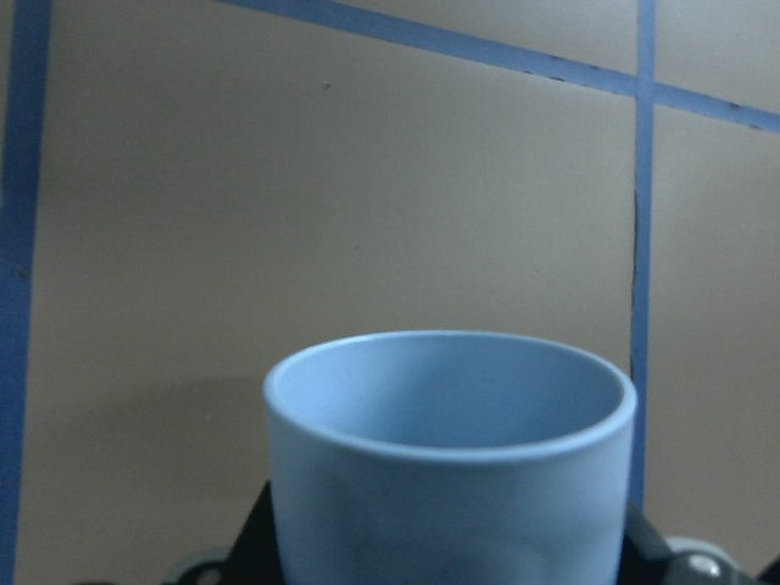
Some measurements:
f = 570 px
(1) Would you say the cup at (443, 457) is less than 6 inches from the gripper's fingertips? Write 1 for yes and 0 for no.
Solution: 1
